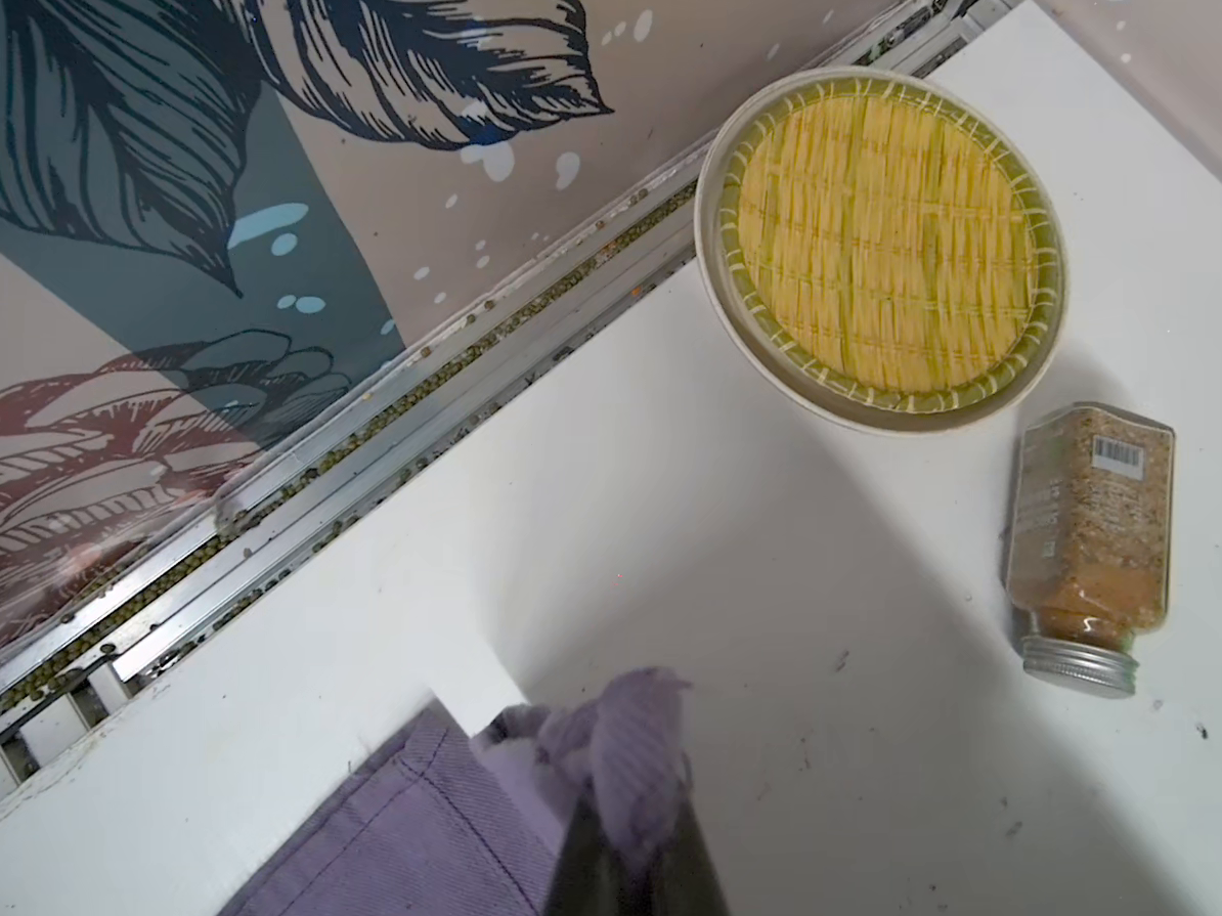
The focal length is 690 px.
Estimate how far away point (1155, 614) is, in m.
0.29
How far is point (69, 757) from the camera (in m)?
0.27
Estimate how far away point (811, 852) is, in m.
0.29
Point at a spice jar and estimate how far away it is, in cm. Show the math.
Position in the image: (1091, 497)
Opposite edges: (1080, 689), (1098, 403)
Size in pixels = sqrt((1098 - 1080)^2 + (689 - 403)^2) = 287 px
Real size: about 11.7 cm
Distance from the camera = focal length * real size / size in pixels = 690 * 11.7 / 287 = 28.1 cm
